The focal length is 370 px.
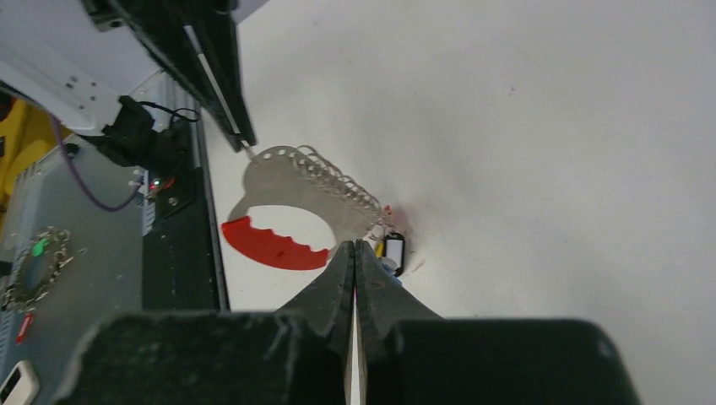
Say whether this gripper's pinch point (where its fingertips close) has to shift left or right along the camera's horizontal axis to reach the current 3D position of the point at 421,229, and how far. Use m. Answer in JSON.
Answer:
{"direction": "right", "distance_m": 0.067}

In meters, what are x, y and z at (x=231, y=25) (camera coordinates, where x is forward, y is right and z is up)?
(0.171, -0.060, 0.085)

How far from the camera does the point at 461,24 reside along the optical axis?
0.462 metres

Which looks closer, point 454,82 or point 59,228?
point 454,82

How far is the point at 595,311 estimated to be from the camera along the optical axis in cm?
28.5

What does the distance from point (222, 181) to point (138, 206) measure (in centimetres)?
19.0

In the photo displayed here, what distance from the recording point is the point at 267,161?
226 millimetres

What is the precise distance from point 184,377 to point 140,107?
647 mm

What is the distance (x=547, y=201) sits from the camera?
1.092 feet

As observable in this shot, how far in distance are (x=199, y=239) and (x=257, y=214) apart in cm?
10.2

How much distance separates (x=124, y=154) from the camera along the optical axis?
1.801 feet

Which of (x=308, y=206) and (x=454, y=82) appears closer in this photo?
(x=308, y=206)

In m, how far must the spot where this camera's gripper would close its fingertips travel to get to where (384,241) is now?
0.211

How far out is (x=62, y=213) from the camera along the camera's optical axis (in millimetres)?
731

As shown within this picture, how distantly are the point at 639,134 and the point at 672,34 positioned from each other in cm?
11.3

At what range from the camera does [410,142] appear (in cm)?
42.6

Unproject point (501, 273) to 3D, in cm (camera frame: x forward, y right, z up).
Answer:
(32.6, 12.8, -6.1)

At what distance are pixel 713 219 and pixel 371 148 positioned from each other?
31.7cm

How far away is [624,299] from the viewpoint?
0.919ft

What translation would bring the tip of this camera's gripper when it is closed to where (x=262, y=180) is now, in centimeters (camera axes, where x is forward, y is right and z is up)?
(8.4, -6.0, 3.4)

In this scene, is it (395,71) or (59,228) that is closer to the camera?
(395,71)

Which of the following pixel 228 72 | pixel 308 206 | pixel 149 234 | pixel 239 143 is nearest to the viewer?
pixel 228 72

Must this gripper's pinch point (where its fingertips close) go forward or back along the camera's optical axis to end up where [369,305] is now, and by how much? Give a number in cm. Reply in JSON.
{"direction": "back", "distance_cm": 6.7}

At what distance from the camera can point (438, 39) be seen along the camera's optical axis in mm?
469

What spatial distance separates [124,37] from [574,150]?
82.7cm

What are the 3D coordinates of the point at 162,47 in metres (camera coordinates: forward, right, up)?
(0.161, -0.087, 0.071)

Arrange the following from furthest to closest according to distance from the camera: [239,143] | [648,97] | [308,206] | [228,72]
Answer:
[648,97], [308,206], [239,143], [228,72]
